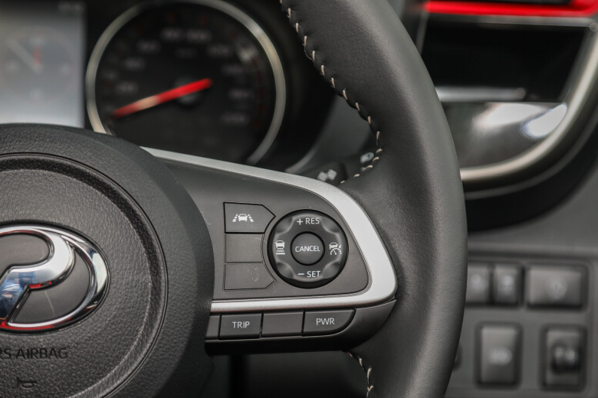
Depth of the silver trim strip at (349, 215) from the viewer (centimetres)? 46.3 centimetres
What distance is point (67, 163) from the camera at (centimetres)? 44.0 centimetres
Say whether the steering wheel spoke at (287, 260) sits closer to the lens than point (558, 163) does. Yes
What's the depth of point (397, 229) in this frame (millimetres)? 458 millimetres
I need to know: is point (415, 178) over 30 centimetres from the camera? Yes
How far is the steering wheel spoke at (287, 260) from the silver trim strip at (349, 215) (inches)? 1.2 inches
